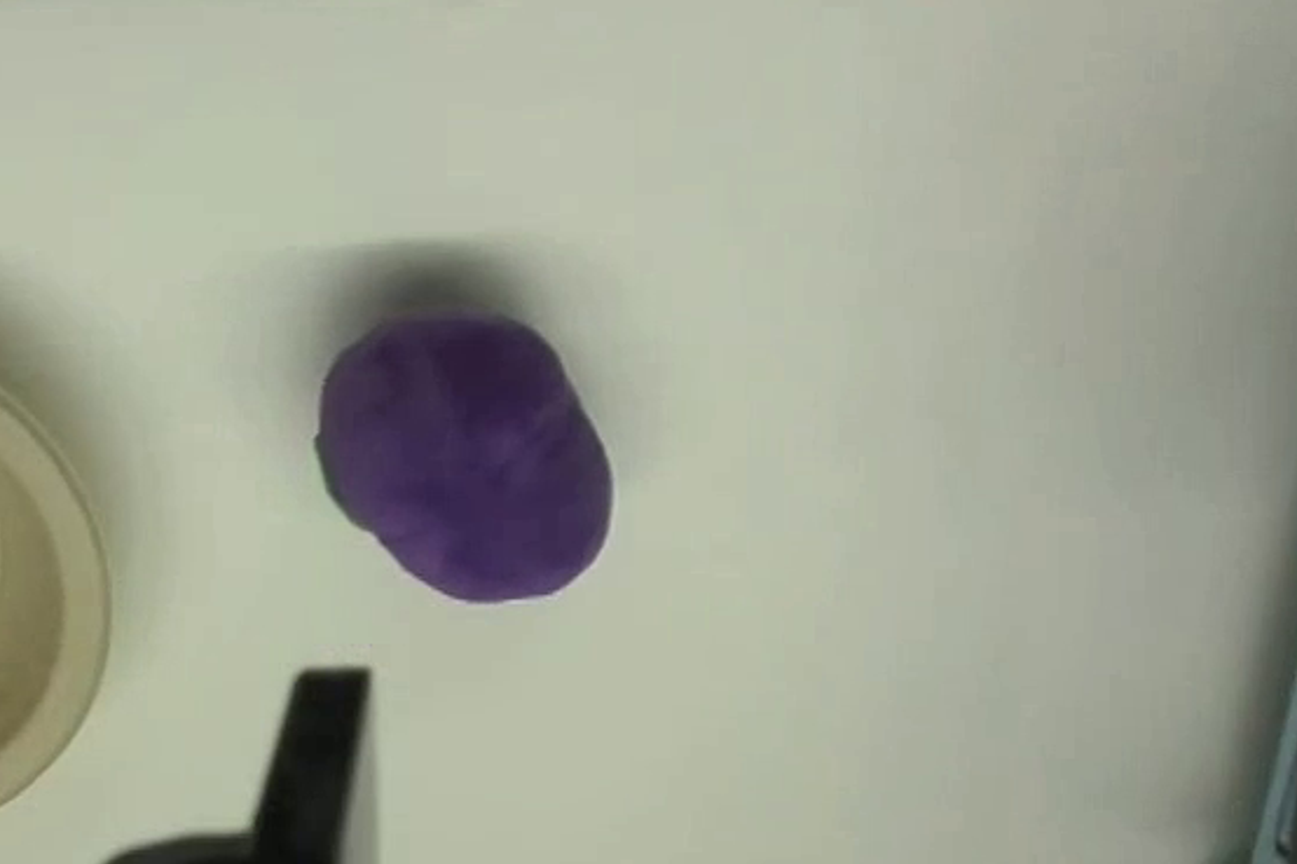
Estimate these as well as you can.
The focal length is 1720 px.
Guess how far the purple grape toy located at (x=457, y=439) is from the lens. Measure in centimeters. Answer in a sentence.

The purple grape toy located at (x=457, y=439) lies at roughly 42.7 centimeters from the camera.

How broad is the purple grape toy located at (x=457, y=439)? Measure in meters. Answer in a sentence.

The real width of the purple grape toy located at (x=457, y=439) is roughly 0.065 meters.

